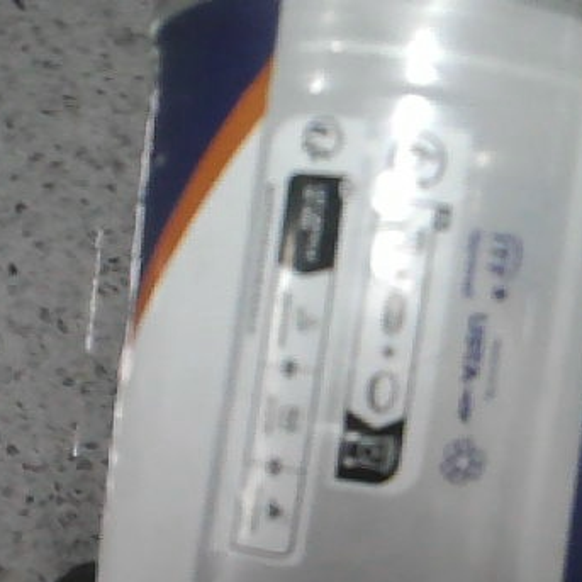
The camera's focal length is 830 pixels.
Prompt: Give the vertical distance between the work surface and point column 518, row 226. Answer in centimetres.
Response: Its height is 12.4 cm.

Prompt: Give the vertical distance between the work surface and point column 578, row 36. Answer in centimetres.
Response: Its height is 12.5 cm.

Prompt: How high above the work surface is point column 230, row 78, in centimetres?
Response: Its height is 11.6 cm.

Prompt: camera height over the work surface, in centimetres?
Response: It's 19.5 cm up.

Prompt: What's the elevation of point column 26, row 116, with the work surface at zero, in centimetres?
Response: It's 0.0 cm up.

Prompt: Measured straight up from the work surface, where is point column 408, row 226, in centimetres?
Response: It's 12.3 cm up.

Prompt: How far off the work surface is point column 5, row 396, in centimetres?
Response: It's 0.0 cm up.

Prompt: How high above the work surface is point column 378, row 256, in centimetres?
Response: Its height is 12.2 cm.

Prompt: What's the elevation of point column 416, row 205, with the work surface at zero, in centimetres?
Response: It's 12.3 cm up.

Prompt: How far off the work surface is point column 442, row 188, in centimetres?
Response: It's 12.4 cm up.

